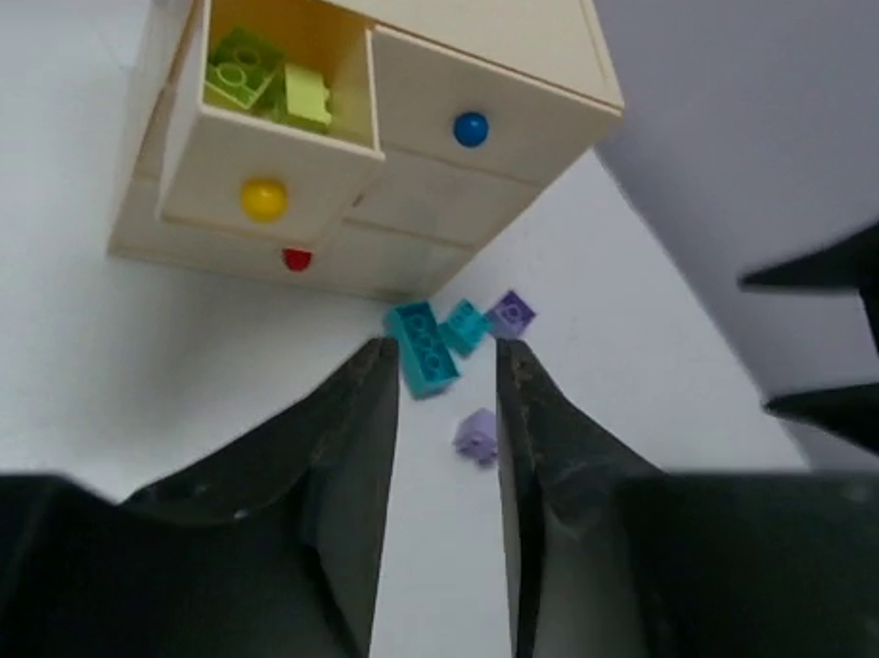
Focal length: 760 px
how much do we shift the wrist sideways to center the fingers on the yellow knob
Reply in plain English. Maybe 0.080 meters left.
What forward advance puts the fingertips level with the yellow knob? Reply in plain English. 0.134 meters forward.
